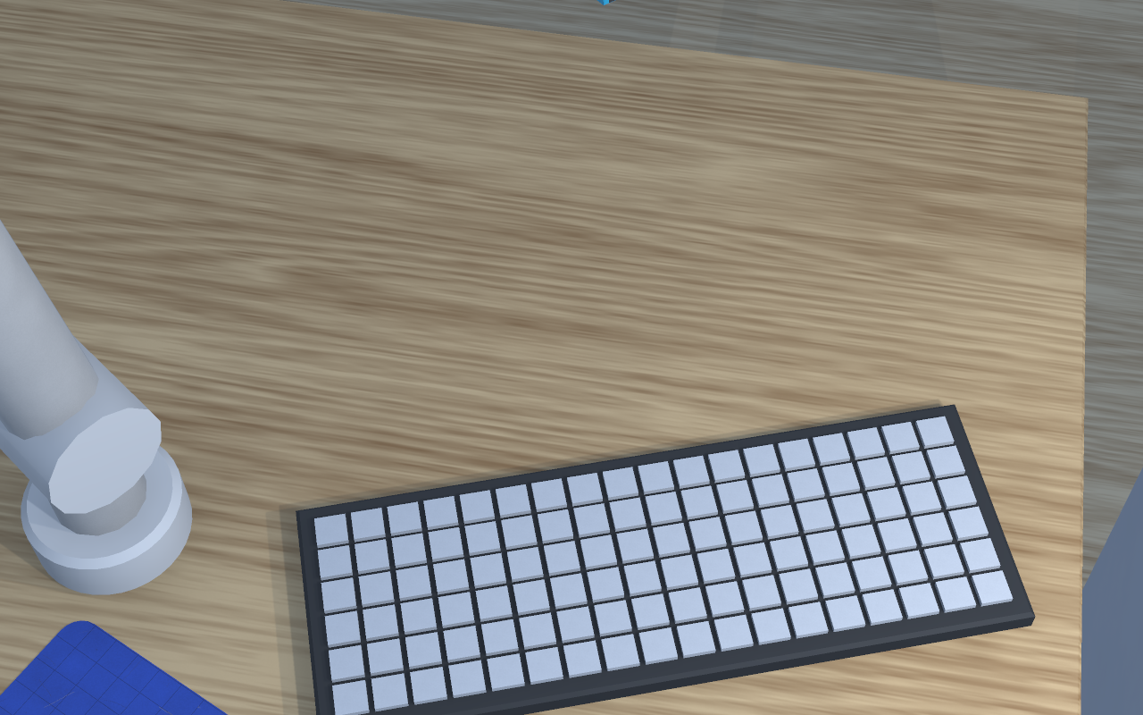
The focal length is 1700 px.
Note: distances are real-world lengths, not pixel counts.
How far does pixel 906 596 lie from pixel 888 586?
0.01 m

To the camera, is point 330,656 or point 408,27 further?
point 408,27

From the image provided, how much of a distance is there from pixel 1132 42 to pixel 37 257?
1643 millimetres

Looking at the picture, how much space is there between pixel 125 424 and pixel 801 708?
1.156ft

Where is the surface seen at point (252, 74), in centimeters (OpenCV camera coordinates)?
(-20.5, -18.2, 109.1)

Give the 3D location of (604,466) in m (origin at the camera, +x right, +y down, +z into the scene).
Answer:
(0.017, 0.058, 0.899)

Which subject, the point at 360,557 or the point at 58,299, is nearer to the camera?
the point at 360,557

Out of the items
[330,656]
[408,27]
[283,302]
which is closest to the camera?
[330,656]

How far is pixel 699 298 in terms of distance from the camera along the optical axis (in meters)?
0.98

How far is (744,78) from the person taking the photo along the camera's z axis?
108.4cm

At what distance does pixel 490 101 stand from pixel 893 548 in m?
0.40

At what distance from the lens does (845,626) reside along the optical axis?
0.84m

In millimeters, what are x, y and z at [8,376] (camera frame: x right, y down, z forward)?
(-243, 8, 733)

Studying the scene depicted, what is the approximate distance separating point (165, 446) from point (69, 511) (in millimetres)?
131

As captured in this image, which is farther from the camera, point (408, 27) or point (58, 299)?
point (408, 27)

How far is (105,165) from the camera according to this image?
1.05 meters

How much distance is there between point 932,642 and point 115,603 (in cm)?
41.5

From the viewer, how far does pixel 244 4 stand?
112.9 centimetres

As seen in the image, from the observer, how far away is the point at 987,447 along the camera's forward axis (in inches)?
36.22

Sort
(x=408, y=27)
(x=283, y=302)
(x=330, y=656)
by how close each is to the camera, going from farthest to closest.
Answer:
(x=408, y=27)
(x=283, y=302)
(x=330, y=656)

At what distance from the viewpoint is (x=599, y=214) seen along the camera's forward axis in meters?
1.02

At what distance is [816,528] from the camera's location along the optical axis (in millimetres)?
873

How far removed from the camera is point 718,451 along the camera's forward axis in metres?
0.90
